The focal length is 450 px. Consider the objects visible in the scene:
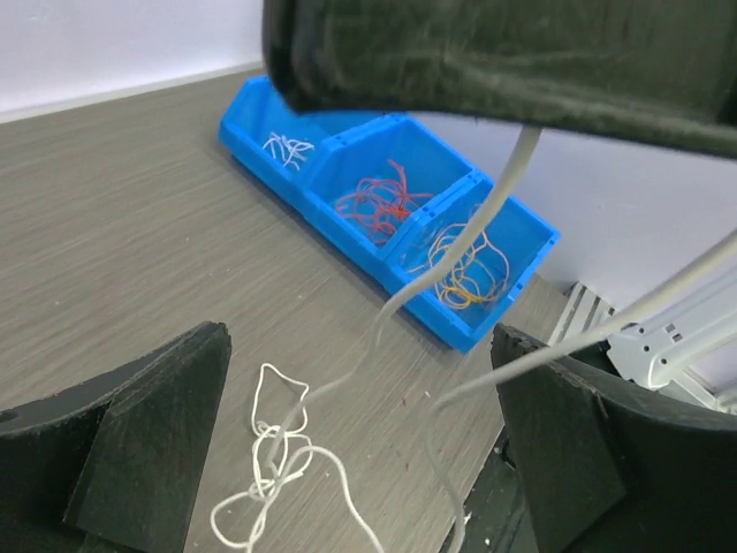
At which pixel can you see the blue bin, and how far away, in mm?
[524, 236], 683 mm

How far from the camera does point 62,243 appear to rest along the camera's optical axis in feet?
1.576

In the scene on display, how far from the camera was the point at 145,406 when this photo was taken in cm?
9.2

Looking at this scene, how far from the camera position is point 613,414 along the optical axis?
0.078 meters

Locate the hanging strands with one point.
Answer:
(397, 302)

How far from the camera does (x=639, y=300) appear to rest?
735 mm

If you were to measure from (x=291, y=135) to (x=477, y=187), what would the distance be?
0.314 metres

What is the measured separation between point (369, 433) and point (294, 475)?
0.091 meters

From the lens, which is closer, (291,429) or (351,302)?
(291,429)

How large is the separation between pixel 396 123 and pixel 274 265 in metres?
0.294

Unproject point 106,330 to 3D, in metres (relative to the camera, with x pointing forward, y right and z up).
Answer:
(0.442, -0.259, -0.050)

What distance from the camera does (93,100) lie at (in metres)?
0.638

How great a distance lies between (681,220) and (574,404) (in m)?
0.725

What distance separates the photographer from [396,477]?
0.460 meters

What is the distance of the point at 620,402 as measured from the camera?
82 millimetres

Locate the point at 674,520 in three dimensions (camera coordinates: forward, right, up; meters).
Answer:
(0.065, 0.044, -0.035)

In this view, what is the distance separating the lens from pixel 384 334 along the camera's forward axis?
1.860 ft

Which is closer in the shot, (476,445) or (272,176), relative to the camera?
(476,445)

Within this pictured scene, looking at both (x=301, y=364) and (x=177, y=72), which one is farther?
(x=177, y=72)
